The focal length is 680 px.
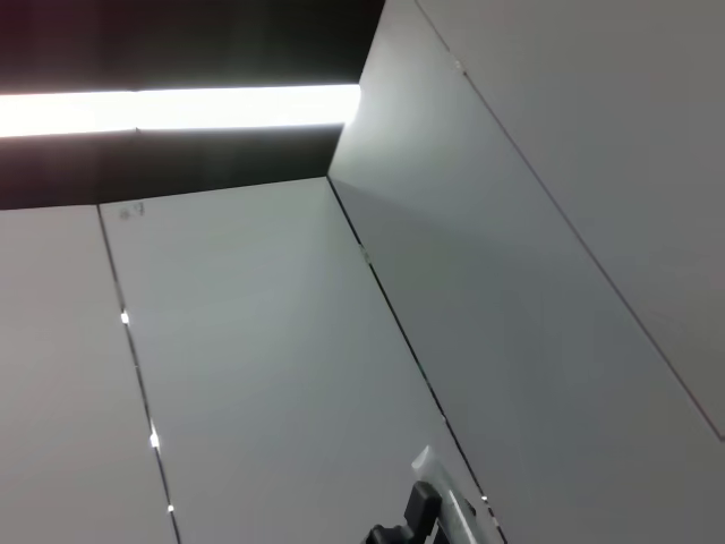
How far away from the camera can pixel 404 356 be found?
1092 mm

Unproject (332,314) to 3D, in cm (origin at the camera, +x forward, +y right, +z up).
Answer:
(111.2, -6.1, -6.6)

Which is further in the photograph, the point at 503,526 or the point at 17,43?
the point at 17,43

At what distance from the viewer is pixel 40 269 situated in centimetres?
104.0

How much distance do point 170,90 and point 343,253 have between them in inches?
77.48

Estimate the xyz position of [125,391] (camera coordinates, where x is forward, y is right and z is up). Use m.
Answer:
(0.954, -0.338, -0.163)

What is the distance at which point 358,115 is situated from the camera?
1.166 metres

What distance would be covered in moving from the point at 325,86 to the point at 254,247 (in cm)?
220.5

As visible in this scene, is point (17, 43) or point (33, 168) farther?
point (33, 168)

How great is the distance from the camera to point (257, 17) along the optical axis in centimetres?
283.1

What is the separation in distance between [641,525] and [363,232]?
66.0cm

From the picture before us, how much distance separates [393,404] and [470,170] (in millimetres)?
370

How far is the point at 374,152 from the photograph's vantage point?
1.133m

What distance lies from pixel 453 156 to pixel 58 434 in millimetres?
635

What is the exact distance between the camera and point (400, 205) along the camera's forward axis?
1.080 m

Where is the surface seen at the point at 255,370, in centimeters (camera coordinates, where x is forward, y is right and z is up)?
(101.9, -17.0, -14.3)

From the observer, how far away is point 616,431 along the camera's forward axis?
73.1cm

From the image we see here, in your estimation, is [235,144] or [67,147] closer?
[67,147]

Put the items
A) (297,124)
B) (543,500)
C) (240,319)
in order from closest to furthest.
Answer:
1. (543,500)
2. (240,319)
3. (297,124)

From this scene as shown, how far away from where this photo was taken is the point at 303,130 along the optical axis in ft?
11.355

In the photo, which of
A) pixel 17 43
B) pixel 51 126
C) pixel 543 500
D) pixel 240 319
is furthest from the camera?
pixel 51 126

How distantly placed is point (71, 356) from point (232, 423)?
0.244m

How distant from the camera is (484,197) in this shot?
2.907ft
